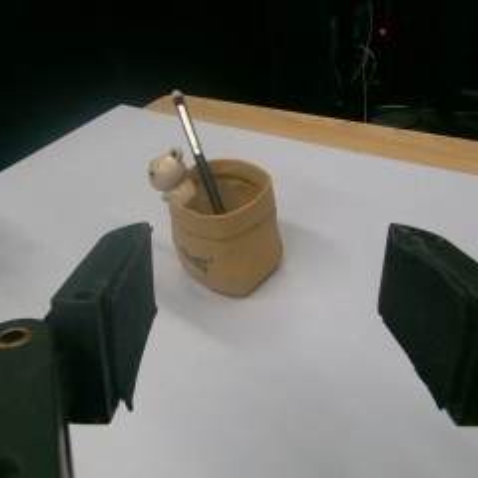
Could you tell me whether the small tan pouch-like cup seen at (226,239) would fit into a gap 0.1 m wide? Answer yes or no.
yes
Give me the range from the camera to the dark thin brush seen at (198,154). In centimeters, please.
roughly 32.3 cm
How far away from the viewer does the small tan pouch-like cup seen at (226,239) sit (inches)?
roughly 11.2 in
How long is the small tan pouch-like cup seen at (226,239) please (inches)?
roughly 4.1 in
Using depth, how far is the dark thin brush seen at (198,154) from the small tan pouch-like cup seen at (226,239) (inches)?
roughly 3.0 in
